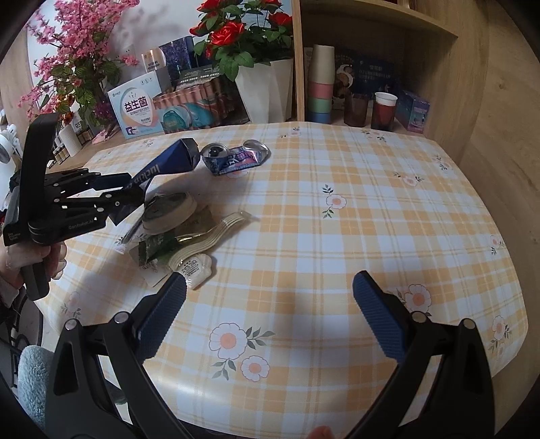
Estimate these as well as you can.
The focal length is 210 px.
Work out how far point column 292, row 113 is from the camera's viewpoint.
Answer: roughly 554 mm
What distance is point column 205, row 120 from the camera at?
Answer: roughly 523 mm
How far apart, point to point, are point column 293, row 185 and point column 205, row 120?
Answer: roughly 372 mm
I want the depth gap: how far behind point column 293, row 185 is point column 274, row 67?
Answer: roughly 84 mm
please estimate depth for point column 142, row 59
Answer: roughly 549 mm
